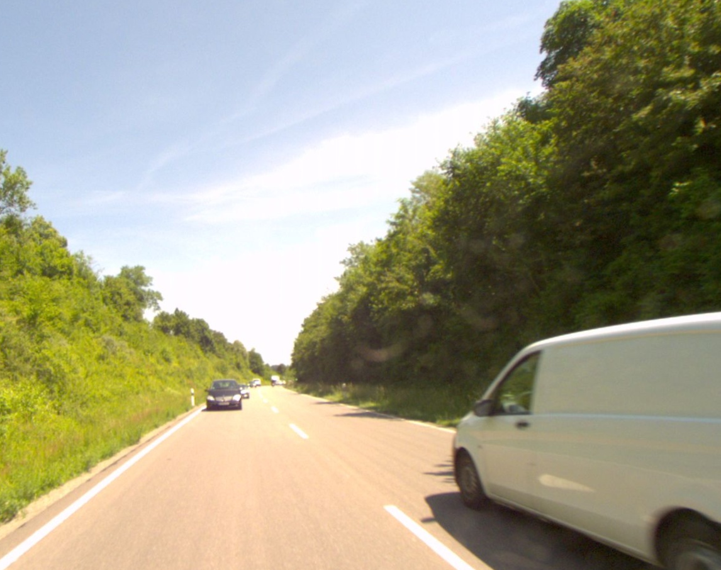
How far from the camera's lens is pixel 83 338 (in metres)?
45.7

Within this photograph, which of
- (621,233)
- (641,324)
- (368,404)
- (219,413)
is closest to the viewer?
(641,324)

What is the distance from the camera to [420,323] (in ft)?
102

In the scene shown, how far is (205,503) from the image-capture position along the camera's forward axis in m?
7.08

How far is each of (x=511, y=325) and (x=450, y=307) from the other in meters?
3.81

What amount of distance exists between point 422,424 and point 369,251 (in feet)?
149

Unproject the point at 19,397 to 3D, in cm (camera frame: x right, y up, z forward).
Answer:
(-1282, -404, 1908)

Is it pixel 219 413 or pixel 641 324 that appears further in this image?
pixel 219 413

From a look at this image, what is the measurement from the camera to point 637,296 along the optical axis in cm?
1750

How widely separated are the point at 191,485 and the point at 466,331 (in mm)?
19237

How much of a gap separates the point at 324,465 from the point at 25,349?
19.3m

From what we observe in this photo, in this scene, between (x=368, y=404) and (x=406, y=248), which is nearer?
(x=368, y=404)

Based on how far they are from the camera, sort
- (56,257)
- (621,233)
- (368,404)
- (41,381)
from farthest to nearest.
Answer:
(56,257)
(368,404)
(41,381)
(621,233)

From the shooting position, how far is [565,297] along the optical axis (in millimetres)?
19700

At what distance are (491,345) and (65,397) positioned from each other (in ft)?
58.8

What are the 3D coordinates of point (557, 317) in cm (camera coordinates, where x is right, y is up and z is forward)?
(596, -120, 2023)

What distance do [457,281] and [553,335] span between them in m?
5.52

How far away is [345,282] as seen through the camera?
56767mm

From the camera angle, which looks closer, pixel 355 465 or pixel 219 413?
pixel 355 465

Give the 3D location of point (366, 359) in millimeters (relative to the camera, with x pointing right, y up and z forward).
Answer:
(101, -6238, 48584)

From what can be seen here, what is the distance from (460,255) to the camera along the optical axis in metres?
24.3

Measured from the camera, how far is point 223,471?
9549 millimetres

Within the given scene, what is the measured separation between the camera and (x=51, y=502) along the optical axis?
286 inches
